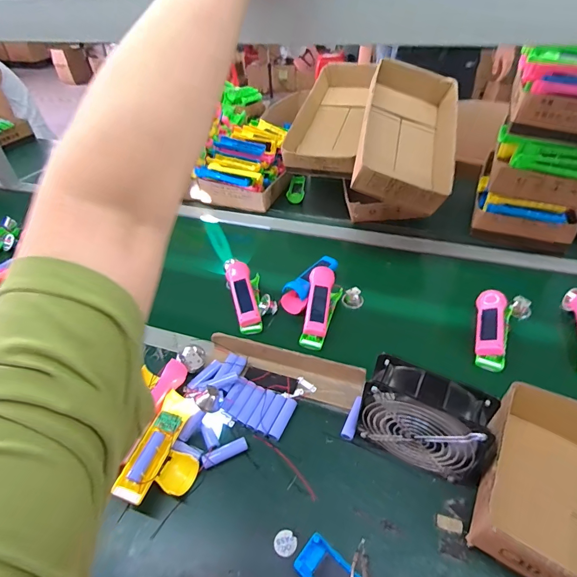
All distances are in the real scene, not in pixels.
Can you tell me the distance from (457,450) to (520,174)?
629mm

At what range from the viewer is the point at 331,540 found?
0.451m

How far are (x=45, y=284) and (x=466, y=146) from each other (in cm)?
129.7

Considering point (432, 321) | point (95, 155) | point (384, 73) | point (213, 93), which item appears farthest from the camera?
point (432, 321)

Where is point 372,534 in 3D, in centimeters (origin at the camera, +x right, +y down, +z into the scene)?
(10.4, 30.7, 45.2)

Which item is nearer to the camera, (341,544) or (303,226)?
(341,544)

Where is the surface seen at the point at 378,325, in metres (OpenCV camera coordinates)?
(0.282, 0.115, 1.139)

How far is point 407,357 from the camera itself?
112.5 cm

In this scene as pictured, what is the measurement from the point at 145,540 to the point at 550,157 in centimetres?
97.0

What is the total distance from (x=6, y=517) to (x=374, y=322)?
1.071 metres

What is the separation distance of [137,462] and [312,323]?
1.160ft

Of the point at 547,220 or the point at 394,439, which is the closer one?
the point at 394,439

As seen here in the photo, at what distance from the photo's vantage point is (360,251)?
1.074m

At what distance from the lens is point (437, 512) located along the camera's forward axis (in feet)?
1.531

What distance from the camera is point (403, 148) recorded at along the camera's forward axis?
0.964 meters

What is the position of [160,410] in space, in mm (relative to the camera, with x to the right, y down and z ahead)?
(-192, 183, 543)

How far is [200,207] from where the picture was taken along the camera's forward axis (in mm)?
1109

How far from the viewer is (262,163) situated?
1.077 m

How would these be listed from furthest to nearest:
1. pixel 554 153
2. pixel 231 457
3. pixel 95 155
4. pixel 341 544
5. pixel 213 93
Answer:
1. pixel 554 153
2. pixel 231 457
3. pixel 341 544
4. pixel 213 93
5. pixel 95 155

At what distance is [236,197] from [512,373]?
895 mm

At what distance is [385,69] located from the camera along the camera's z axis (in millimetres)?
982

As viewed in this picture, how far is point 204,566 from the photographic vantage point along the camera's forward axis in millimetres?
435
